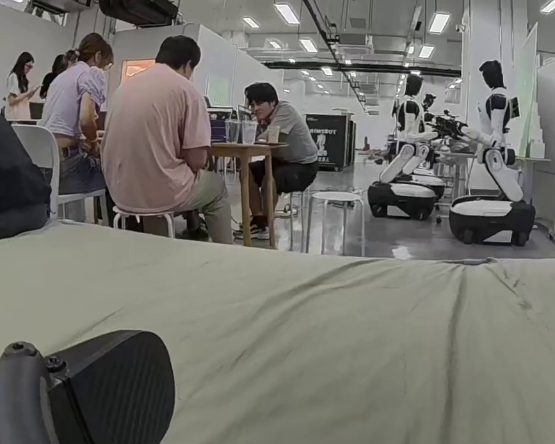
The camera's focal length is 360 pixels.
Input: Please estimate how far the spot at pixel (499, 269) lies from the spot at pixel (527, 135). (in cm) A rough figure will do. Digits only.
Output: 279
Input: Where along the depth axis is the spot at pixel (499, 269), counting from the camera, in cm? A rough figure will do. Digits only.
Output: 79
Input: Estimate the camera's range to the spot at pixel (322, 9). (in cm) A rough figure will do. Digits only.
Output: 736
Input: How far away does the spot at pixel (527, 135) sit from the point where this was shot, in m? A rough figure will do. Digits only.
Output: 2.76
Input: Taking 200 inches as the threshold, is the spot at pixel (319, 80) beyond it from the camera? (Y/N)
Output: Y
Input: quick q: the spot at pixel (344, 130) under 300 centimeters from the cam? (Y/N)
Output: N
